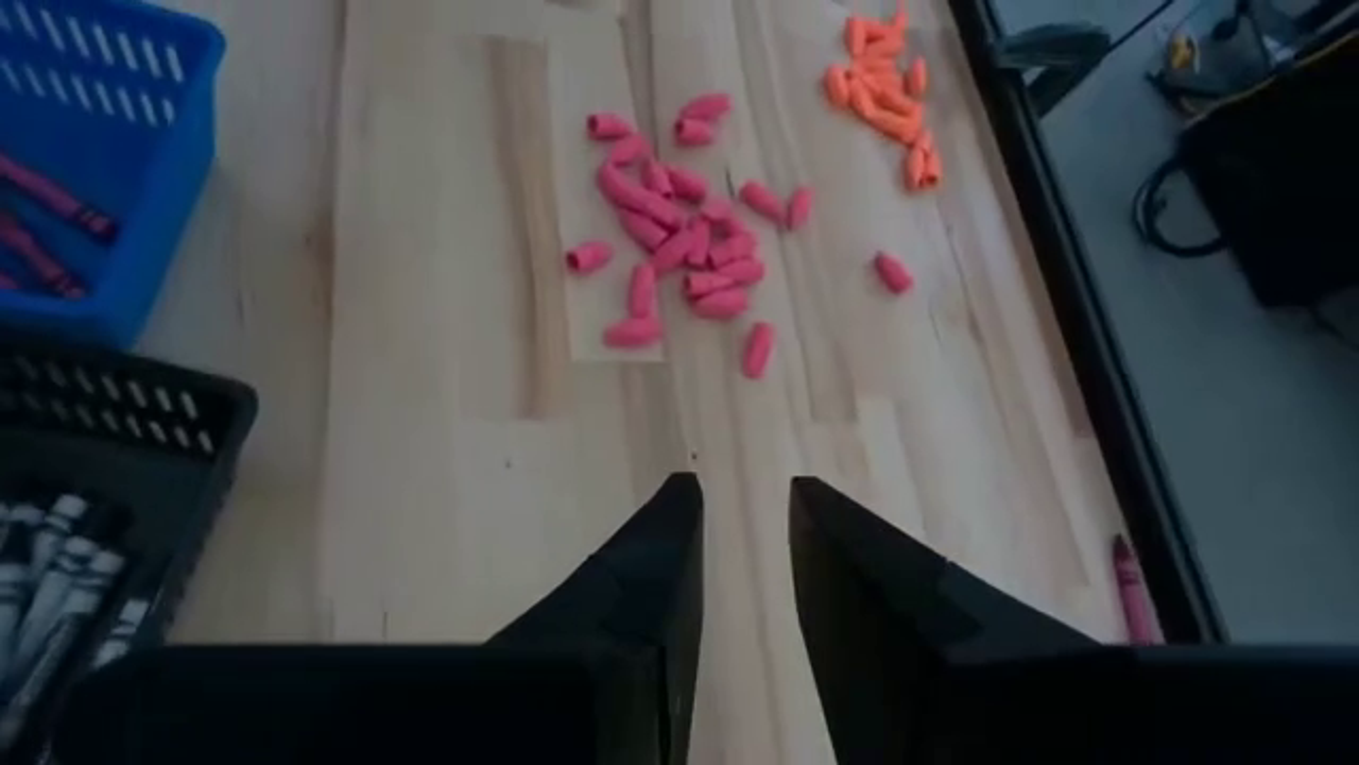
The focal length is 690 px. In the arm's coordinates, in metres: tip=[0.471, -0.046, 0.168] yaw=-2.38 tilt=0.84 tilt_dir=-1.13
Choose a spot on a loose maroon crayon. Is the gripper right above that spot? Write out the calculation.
Loose maroon crayon: pixel (1134, 591)
Going straight down, the gripper lands at: (563, 615)
Error right in the picture ≈ 0.292 m
Error up in the picture ≈ 0.022 m
Picture right, in the arm's axes = (cos(yaw), sin(yaw)) = (cos(-2.38), sin(-2.38)) = (-0.724, -0.690)
Picture up, in the arm's axes = (-sin(yaw), cos(yaw)) = (0.690, -0.724)
Move = error right × picture right + error up × picture up = 0.292 × (-0.724, -0.690) + 0.022 × (0.690, -0.724) = (-0.196, -0.217) m
New position = tip + move = (0.471, -0.046) + (-0.196, -0.217) = (0.275, -0.263) m
Length of the move = √((-0.196)² + (-0.217)²) = 0.292 m
Lined up (within 0.02 m)? 0.292 ≥ 0.02, so no
